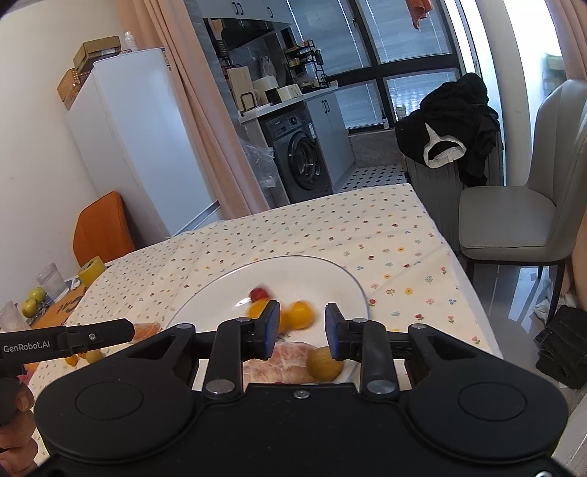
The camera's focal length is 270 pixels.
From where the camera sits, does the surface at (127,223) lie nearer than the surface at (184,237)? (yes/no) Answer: No.
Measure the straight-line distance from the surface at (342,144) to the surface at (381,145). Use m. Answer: 0.4
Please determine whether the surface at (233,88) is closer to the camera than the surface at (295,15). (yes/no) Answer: Yes.
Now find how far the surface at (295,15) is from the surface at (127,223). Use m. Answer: 2.7
